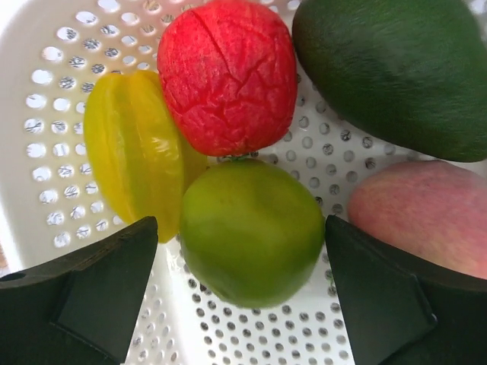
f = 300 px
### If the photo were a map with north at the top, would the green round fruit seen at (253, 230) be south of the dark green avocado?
Yes

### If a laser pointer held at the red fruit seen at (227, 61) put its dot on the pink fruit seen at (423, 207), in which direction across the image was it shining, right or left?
Right

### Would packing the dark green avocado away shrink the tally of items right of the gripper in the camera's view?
Yes

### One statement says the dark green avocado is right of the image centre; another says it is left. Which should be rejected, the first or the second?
The second

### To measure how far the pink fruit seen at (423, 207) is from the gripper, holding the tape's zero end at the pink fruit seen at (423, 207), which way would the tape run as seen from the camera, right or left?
Left

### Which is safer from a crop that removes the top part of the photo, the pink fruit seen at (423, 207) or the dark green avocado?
The pink fruit

